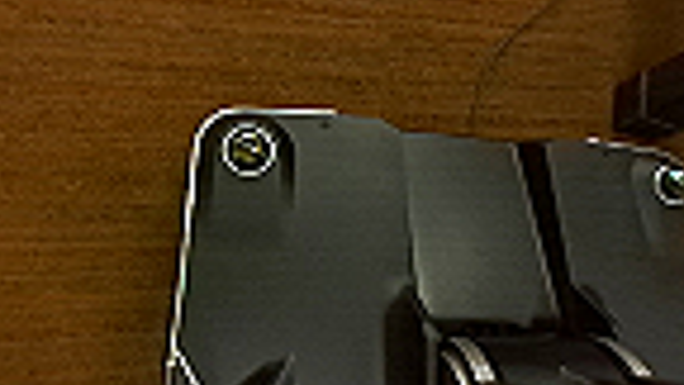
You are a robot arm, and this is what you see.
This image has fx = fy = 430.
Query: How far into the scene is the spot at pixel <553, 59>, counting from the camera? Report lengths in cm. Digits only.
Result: 72.4
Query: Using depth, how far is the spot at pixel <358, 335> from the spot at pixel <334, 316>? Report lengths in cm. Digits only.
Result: 2.9
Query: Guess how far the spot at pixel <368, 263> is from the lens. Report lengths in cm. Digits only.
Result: 44.0
